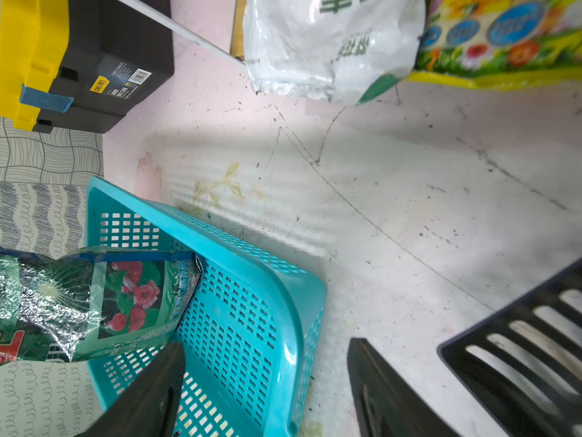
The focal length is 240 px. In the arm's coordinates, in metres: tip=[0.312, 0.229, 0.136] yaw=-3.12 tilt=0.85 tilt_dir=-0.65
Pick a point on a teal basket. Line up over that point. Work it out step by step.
Teal basket: pixel (248, 330)
Going straight down, the gripper lands at: (293, 336)
Error right in the image ≈ -0.130 m
Error up in the image ≈ -0.064 m (as if seen from straight overhead; perspective puts the point's pixel above the landing spot)
Image right, in the arm's axes = (cos(yaw), sin(yaw)) = (cos(-3.12), sin(-3.12)) = (-1.000, -0.022)
Image up, in the arm's axes = (-sin(yaw), cos(yaw)) = (0.022, -1.000)
Move = error right × image right + error up × image up = -0.130 × (-1.000, -0.022) + (-0.064) × (0.022, -1.000) = (0.129, 0.067) m
New position = tip + move = (0.312, 0.229) + (0.129, 0.067) = (0.441, 0.296) m
Distance to move = √(0.129² + 0.067²) = 0.145 m
Already lined up (within 0.02 m)? 0.145 ≥ 0.02, so no
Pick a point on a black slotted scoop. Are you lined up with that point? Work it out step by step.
Black slotted scoop: pixel (534, 360)
Going straight down, the gripper lands at: (293, 336)
Error right in the image ≈ 0.082 m
Error up in the image ≈ -0.017 m
Image right, in the arm's axes = (cos(yaw), sin(yaw)) = (cos(-3.12), sin(-3.12)) = (-1.000, -0.022)
Image up, in the arm's axes = (-sin(yaw), cos(yaw)) = (0.022, -1.000)
Move = error right × image right + error up × image up = 0.082 × (-1.000, -0.022) + (-0.017) × (0.022, -1.000) = (-0.082, 0.015) m
New position = tip + move = (0.312, 0.229) + (-0.082, 0.015) = (0.230, 0.244) m
Distance to move = √((-0.082)² + 0.015²) = 0.083 m
Lined up (within 0.02 m)? 0.083 ≥ 0.02, so no
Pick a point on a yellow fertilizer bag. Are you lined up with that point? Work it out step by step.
Yellow fertilizer bag: pixel (496, 44)
Going straight down, the gripper lands at: (293, 336)
Error right in the image ≈ 0.067 m
Error up in the image ≈ 0.111 m
Image right, in the arm's axes = (cos(yaw), sin(yaw)) = (cos(-3.12), sin(-3.12)) = (-1.000, -0.022)
Image up, in the arm's axes = (-sin(yaw), cos(yaw)) = (0.022, -1.000)
Move = error right × image right + error up × image up = 0.067 × (-1.000, -0.022) + 0.111 × (0.022, -1.000) = (-0.065, -0.112) m
New position = tip + move = (0.312, 0.229) + (-0.065, -0.112) = (0.247, 0.117) m
Distance to move = √((-0.065)² + (-0.112)²) = 0.129 m
Lined up (within 0.02 m)? 0.129 ≥ 0.02, so no
